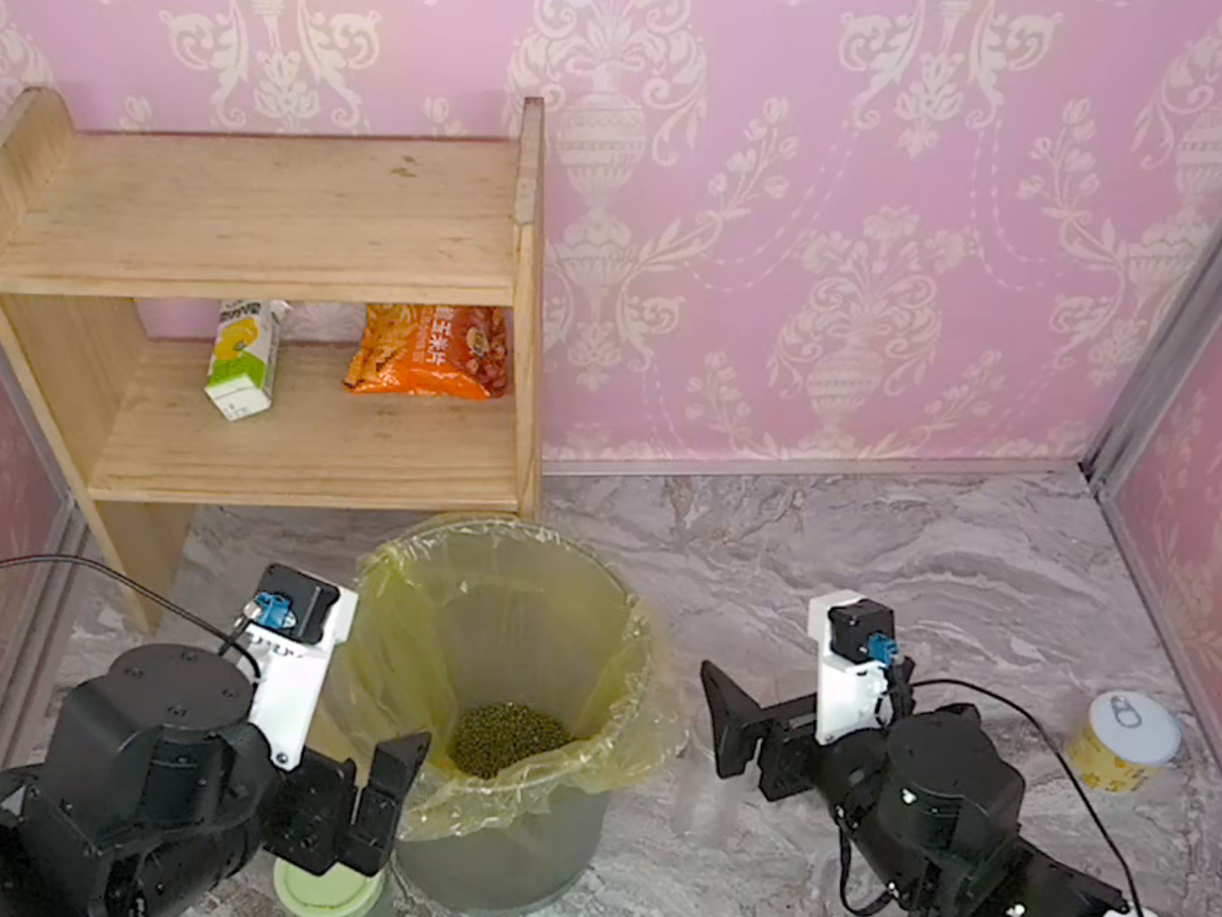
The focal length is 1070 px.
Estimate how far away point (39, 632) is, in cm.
113.3
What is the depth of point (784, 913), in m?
0.904
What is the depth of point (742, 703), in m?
0.692
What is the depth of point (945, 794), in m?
0.559
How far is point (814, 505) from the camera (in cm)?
120.1
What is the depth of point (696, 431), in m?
1.227
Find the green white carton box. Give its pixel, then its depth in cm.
(240, 379), 94.2 cm
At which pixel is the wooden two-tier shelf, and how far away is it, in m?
(125, 420), 0.979 m
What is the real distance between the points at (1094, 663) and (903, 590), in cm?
19.3
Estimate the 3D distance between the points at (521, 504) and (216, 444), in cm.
28.4
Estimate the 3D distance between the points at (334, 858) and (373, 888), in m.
0.257
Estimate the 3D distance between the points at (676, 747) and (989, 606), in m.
0.528
